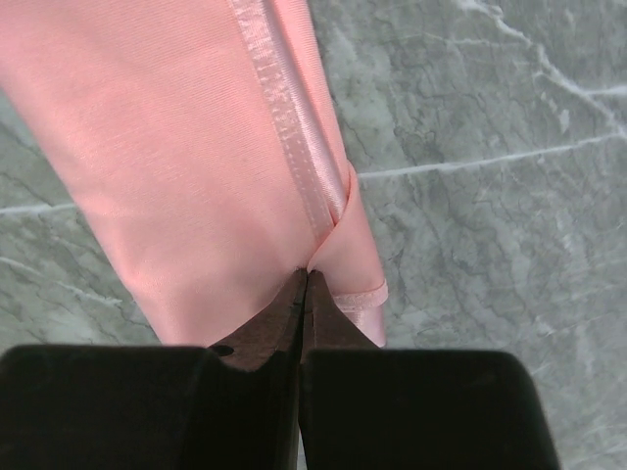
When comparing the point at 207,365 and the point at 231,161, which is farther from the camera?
the point at 231,161

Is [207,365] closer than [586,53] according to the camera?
Yes

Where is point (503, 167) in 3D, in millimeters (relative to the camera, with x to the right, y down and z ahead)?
(77, -27, 162)

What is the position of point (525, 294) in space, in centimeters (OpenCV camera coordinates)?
(10.1, 3.0, 18.9)

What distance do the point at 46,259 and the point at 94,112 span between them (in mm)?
59

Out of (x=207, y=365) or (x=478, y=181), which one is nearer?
(x=207, y=365)

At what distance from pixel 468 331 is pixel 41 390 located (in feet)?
0.61

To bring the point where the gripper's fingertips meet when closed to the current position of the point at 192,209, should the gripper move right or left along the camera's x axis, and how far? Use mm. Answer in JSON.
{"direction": "left", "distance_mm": 36}

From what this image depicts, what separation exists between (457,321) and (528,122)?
0.309 ft

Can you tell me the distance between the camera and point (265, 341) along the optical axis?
0.267 ft

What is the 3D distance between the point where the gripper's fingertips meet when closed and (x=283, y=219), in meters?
0.03

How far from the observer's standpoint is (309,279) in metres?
0.13

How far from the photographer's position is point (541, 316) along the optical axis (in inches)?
7.73

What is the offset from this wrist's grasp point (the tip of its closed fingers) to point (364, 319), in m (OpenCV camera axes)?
(0.023, 0.017, 0.007)

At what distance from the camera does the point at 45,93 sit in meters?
0.10

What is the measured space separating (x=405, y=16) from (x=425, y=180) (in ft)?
0.20

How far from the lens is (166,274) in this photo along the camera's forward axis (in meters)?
0.13

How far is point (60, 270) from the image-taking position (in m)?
0.13

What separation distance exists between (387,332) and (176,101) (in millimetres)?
128

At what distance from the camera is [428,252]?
167mm

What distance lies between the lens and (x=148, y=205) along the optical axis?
118mm

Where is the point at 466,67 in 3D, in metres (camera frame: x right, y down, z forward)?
(0.055, -0.062, 0.144)

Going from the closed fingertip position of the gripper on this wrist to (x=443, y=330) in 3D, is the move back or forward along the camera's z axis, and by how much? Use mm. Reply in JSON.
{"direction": "forward", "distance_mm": 35}

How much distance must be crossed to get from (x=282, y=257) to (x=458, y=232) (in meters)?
0.08

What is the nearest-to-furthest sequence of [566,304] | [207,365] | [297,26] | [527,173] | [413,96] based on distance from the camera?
[207,365] < [297,26] < [413,96] < [527,173] < [566,304]

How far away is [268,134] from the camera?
124 mm

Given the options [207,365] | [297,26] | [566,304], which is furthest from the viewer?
[566,304]
